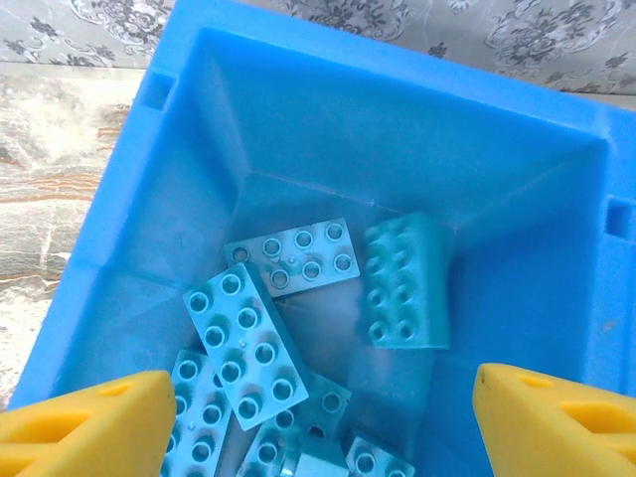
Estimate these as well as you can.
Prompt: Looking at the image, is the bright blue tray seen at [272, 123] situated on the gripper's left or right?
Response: left

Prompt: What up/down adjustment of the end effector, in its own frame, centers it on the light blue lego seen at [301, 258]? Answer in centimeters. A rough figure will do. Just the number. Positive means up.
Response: -2

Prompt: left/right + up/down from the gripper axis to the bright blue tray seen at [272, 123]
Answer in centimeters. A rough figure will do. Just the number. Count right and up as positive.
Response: -2, 5

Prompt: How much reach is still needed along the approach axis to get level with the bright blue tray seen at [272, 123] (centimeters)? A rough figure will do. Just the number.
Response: 10

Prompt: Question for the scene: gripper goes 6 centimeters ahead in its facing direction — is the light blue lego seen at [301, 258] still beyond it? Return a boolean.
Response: true

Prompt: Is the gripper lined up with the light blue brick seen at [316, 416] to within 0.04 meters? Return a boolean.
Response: false

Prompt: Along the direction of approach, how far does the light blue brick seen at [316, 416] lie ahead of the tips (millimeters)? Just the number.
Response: 57

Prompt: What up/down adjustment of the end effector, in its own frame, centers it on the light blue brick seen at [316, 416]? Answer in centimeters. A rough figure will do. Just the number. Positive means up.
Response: -8

